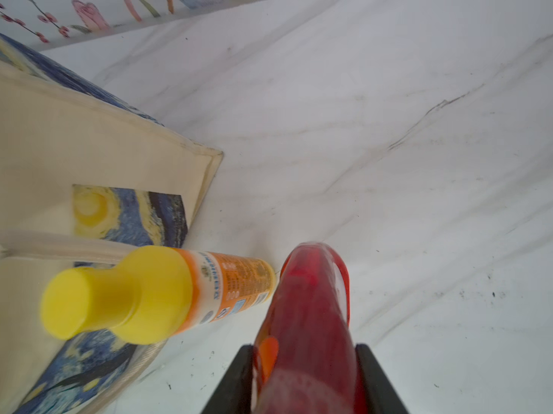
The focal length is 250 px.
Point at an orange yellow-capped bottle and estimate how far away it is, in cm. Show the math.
Pixel: (168, 290)
Edge pixels: (143, 247), (169, 336)
Apparent size = sqrt((169 - 143)**2 + (336 - 247)**2) = 93 px
Real size ~ 5.1 cm
Distance from the camera = focal length * real size / apparent size = 250 * 5.1 / 93 = 13.7 cm
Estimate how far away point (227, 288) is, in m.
0.196
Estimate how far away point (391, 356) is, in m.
0.293
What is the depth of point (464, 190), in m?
0.308
